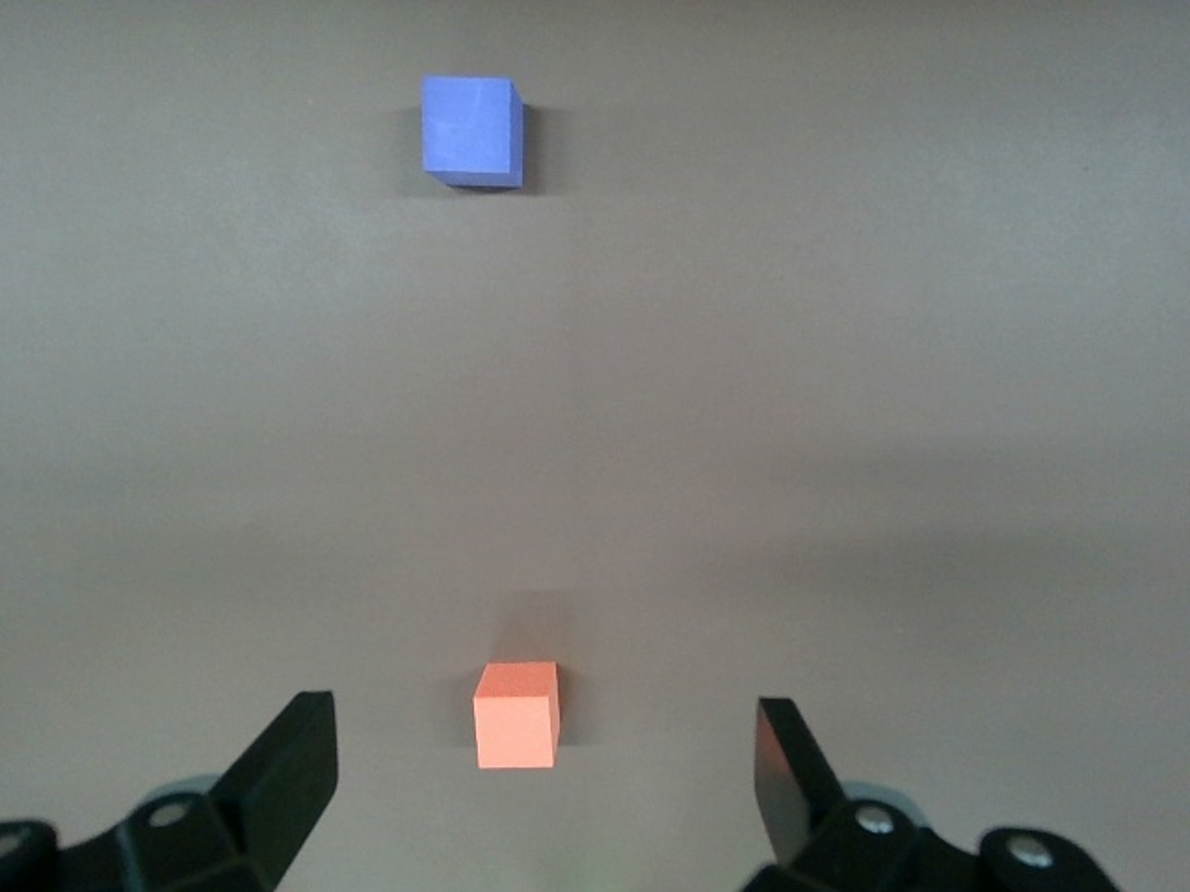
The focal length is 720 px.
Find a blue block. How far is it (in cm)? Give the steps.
Location: (473, 116)
Edge pixels: (423, 131), (521, 131)
Size in the image = 521 - 423 = 98 px
Real size: about 6.7 cm
Distance = focal length * real size / size in the image = 720 * 6.7 / 98 = 49.2 cm
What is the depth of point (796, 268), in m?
0.55
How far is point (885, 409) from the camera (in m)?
0.57
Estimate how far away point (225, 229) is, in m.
0.56
